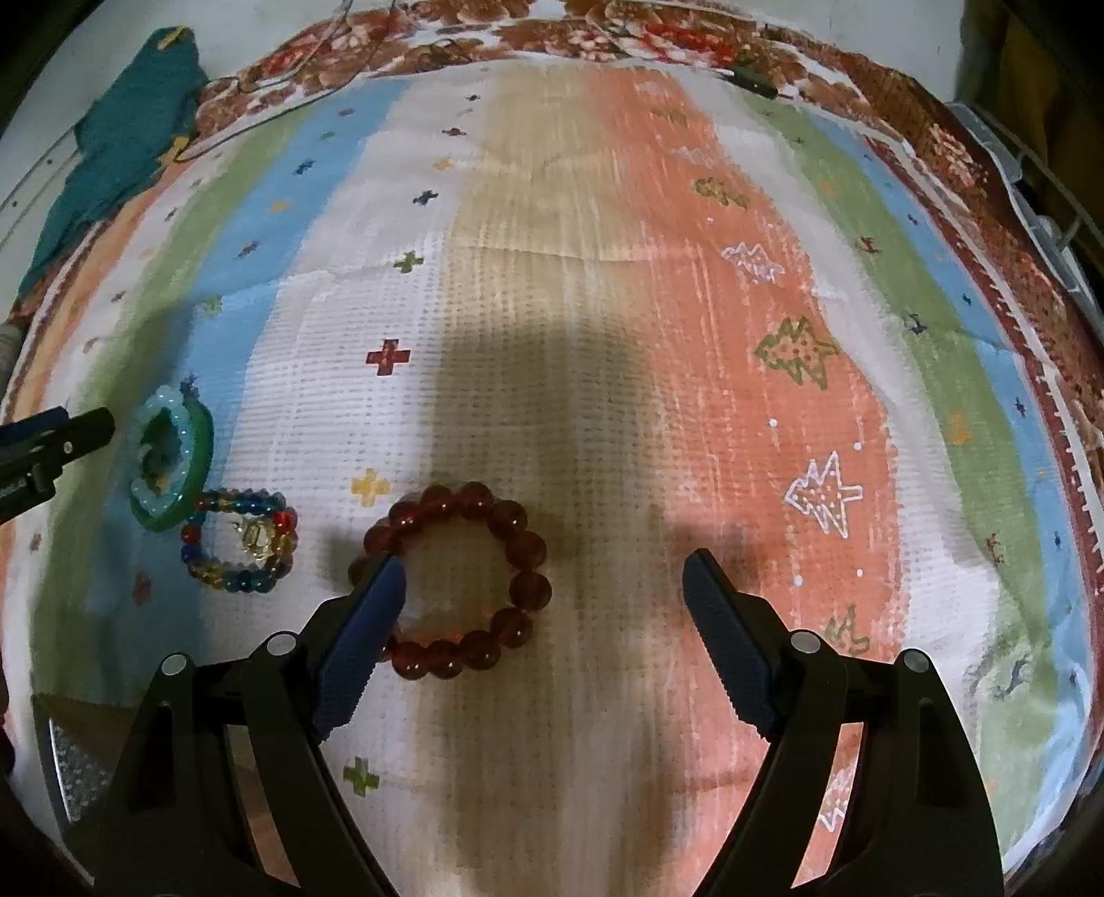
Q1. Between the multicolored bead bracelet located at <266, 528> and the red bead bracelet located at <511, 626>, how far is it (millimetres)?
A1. 109 mm

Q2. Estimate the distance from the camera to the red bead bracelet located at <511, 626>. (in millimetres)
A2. 125 mm

